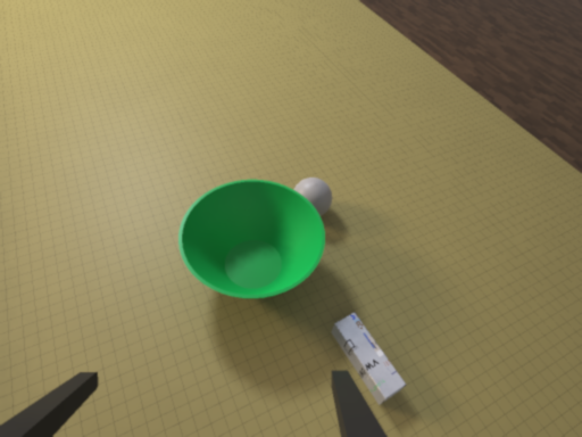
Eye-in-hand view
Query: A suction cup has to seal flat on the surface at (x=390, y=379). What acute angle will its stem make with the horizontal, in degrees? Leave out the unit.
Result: 90
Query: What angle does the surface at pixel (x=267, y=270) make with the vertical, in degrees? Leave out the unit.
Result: 90
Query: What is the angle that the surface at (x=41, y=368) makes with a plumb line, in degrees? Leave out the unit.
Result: 90
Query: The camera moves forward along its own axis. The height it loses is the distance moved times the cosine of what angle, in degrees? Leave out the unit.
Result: 39
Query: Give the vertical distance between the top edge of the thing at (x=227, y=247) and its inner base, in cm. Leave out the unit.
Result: 6.8
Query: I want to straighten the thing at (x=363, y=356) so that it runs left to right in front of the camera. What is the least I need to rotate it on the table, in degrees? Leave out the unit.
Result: 59
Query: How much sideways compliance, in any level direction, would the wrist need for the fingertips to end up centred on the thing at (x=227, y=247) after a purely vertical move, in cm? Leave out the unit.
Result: 21.5
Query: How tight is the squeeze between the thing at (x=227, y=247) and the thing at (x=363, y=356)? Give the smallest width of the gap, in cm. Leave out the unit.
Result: 6.3
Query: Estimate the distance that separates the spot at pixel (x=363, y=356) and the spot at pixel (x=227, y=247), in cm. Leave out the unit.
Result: 21.2
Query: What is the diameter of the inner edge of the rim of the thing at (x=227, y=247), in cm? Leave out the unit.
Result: 15.8
